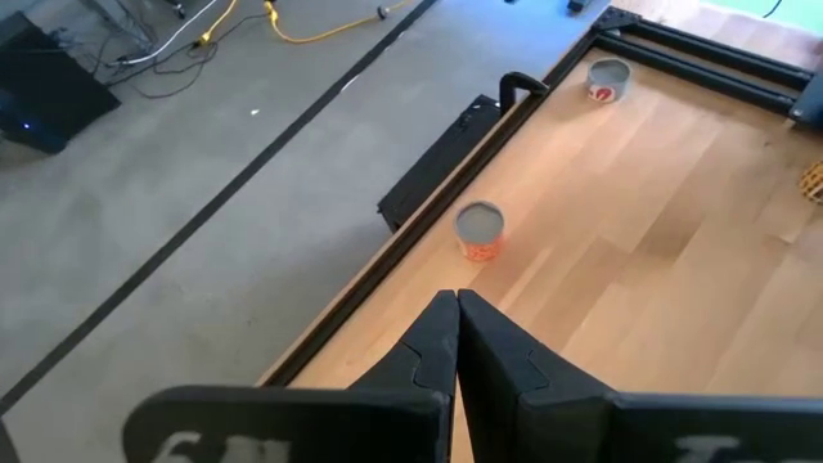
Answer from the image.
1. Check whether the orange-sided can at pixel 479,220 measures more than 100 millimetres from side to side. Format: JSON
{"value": false}
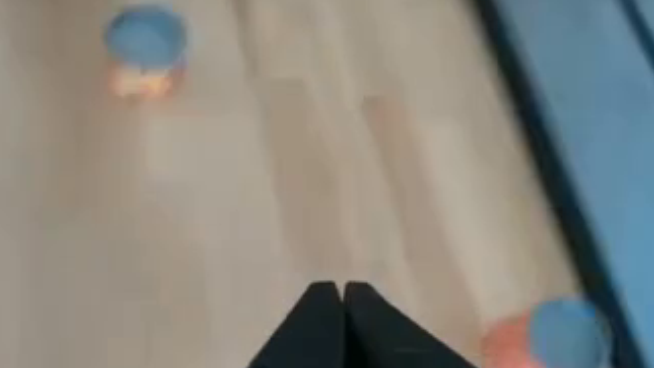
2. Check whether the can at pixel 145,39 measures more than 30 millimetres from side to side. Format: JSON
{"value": true}
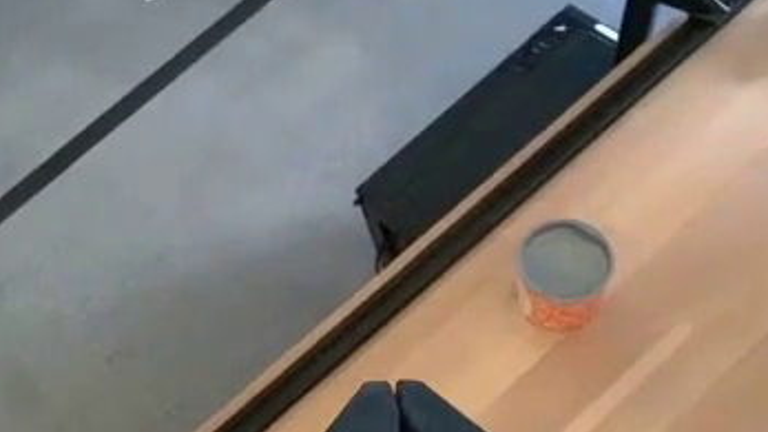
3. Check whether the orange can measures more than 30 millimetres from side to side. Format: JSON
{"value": true}
